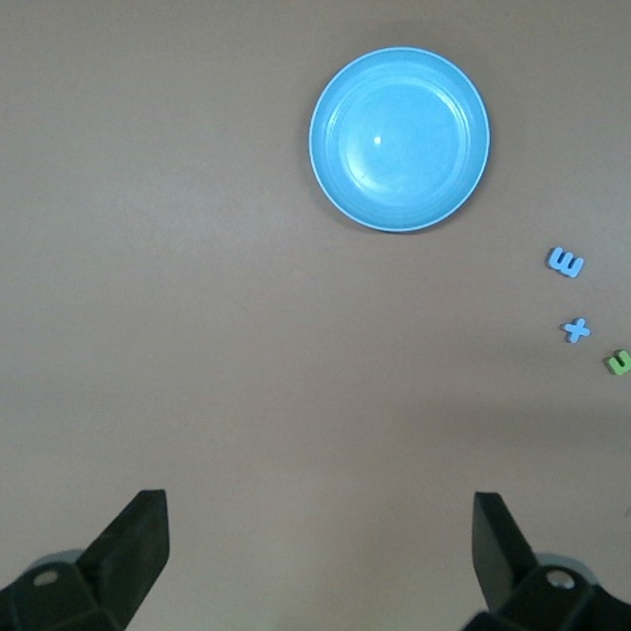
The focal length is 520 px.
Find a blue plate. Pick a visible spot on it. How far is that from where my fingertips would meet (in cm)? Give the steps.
Where the fingertips would meet: at (319, 521), depth ≈ 16.4 cm
Blue plate: at (399, 127), depth ≈ 59.0 cm
Ahead = object depth − fingertip depth = 59.0 − 16.4 = 42.6 cm
Right of the fingertips ≈ 6.4 cm
Down from the fingertips ≈ -28.9 cm
Distance = √(ahead² + right² + down²) = √(42.6² + 6.4² + (-28.9)²) = 51.9 cm
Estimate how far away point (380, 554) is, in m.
0.658
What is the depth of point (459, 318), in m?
0.617
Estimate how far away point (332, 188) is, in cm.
59.1
